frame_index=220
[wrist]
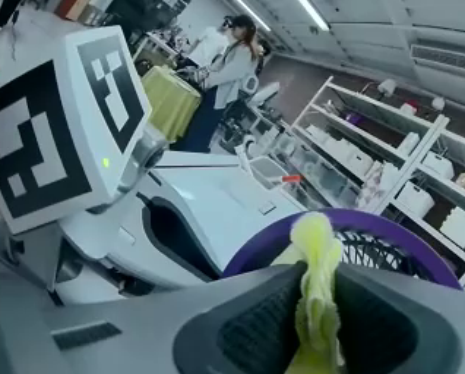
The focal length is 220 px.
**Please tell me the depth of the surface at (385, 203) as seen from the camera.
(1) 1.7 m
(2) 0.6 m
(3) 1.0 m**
1

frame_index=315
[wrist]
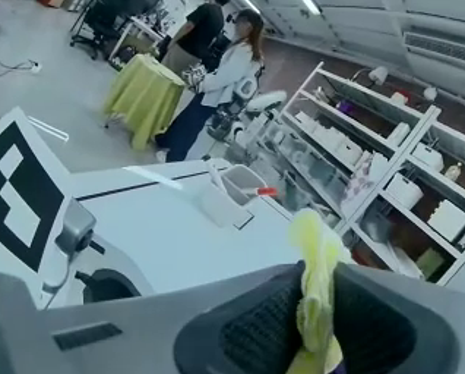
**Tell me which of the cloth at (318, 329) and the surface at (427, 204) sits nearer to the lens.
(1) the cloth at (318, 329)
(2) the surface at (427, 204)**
1

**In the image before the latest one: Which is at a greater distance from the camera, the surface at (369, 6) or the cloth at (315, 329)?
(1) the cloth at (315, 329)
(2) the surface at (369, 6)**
2

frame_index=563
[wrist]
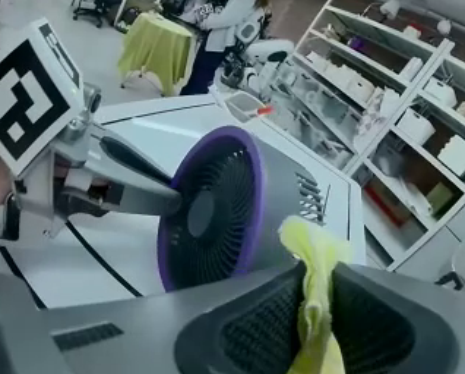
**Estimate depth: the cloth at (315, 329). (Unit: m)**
0.1 m

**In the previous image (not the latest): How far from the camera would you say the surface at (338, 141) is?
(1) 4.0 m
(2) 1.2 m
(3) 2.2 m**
3

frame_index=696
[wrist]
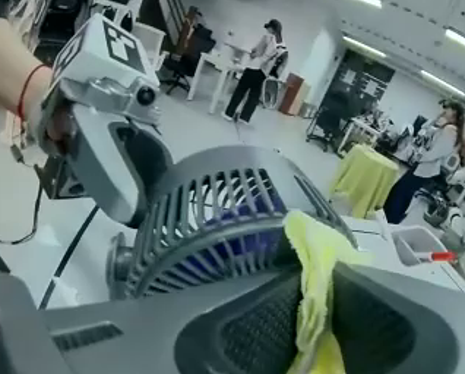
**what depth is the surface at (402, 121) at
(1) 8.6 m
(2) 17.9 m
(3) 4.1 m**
3

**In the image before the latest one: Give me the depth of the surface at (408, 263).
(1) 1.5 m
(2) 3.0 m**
1

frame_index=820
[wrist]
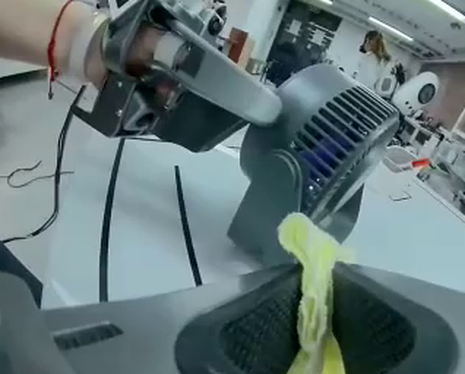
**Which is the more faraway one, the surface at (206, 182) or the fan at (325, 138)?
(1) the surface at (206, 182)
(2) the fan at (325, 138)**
1

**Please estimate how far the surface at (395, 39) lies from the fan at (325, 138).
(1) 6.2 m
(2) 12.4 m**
1

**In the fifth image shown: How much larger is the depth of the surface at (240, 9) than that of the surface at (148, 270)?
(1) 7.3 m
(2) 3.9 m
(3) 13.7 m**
2

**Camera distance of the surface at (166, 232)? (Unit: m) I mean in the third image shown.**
0.2 m

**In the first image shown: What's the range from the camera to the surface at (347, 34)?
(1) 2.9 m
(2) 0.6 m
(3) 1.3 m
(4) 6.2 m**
1

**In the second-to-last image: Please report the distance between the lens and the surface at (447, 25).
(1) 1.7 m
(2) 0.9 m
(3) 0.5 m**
1

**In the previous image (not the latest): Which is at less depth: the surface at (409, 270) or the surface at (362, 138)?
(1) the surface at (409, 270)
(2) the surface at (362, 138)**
1

